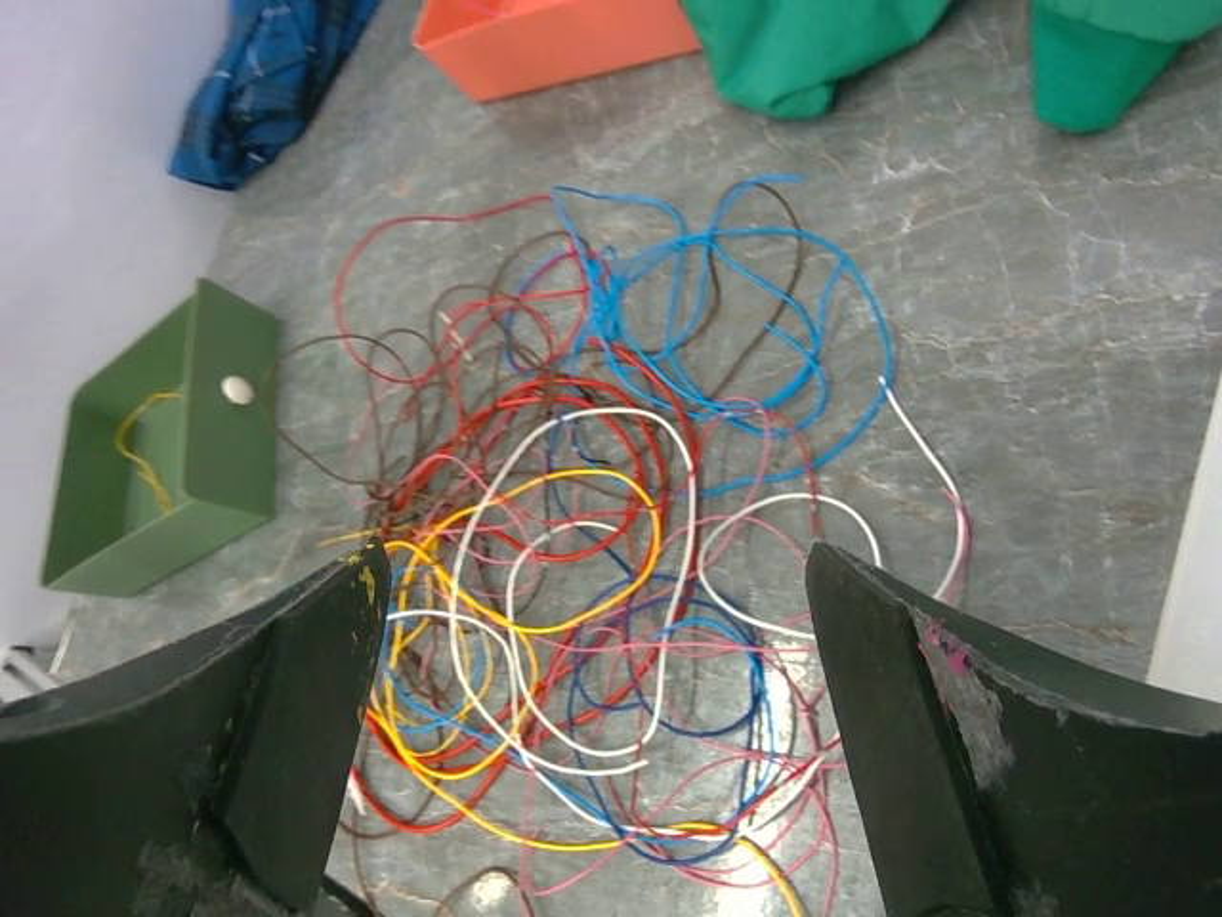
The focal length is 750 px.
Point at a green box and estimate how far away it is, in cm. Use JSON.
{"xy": [193, 383], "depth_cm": 50.5}
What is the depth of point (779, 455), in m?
0.331
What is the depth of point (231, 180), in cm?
70.0
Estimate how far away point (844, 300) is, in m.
0.337
